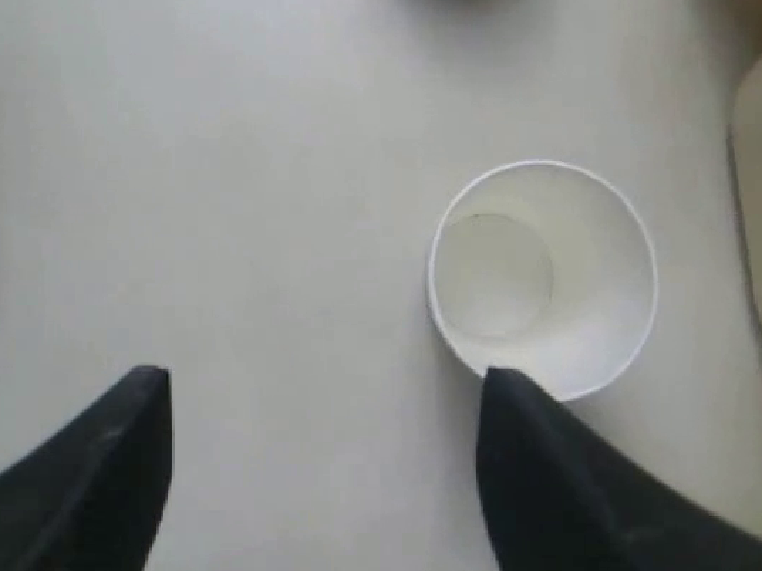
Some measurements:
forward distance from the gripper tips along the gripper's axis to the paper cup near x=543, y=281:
173 millimeters
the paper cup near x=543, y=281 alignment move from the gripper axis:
94 millimeters right, 55 millimeters down
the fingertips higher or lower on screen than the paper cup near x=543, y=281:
lower
